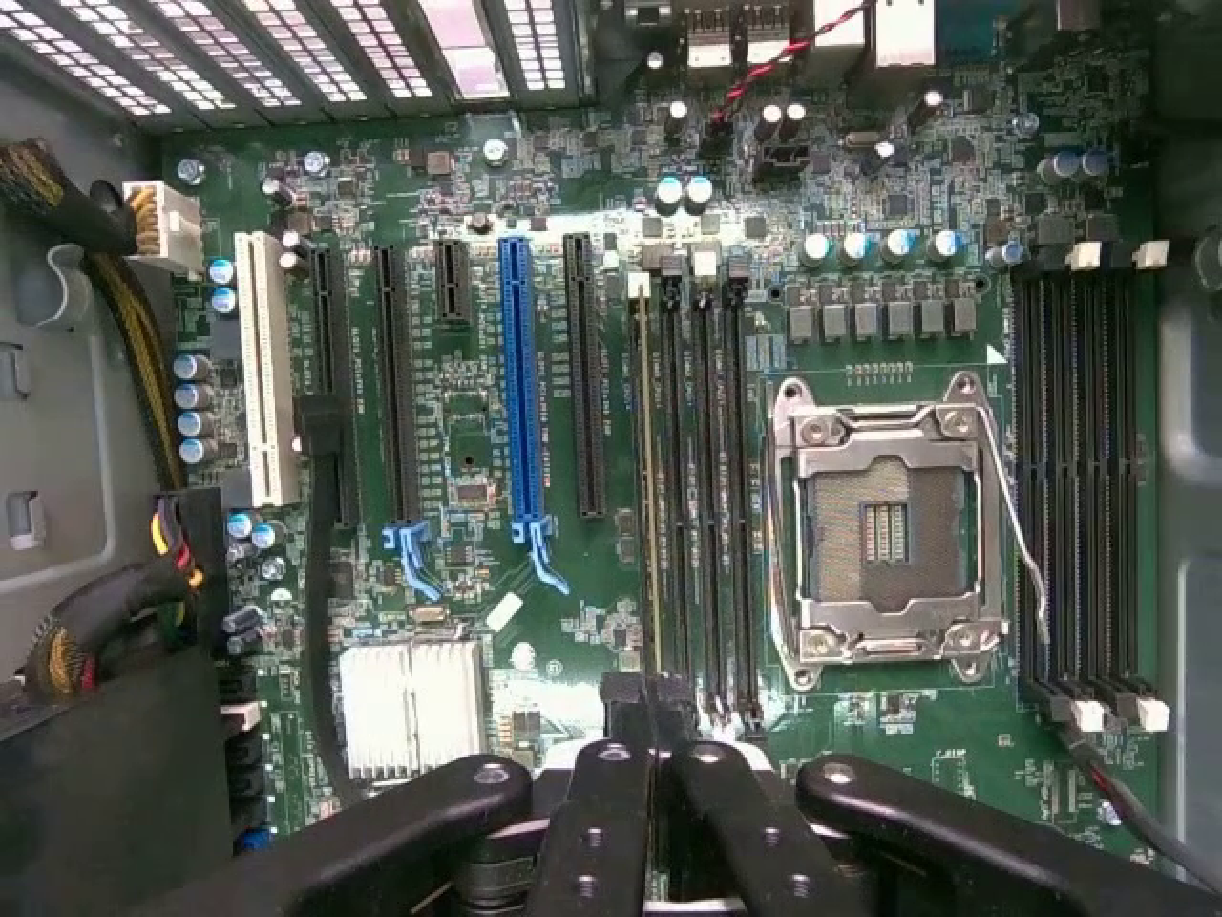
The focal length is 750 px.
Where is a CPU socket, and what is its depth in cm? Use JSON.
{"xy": [884, 497], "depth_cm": 24.5}
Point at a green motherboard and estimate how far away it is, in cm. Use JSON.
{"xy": [663, 377], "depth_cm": 24.4}
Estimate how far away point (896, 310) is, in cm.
23.8
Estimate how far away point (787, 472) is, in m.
0.246
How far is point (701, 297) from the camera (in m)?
0.236
